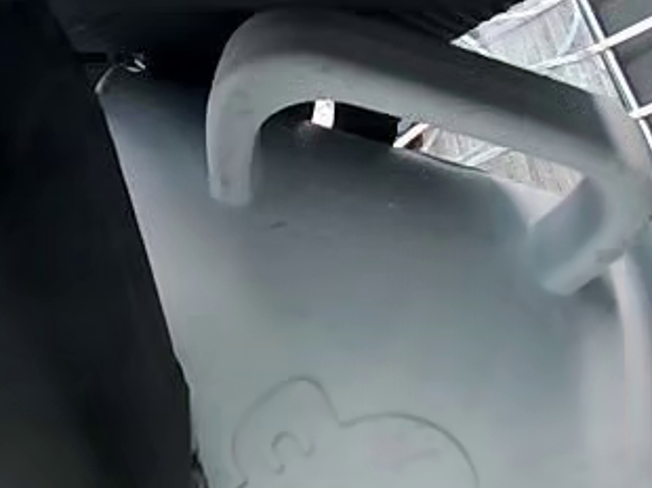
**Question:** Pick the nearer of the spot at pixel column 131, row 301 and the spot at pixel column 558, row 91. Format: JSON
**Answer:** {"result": "spot at pixel column 131, row 301"}

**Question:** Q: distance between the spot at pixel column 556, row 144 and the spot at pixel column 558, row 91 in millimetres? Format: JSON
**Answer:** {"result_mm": 10}

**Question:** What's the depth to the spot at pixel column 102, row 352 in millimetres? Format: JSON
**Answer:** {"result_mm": 59}

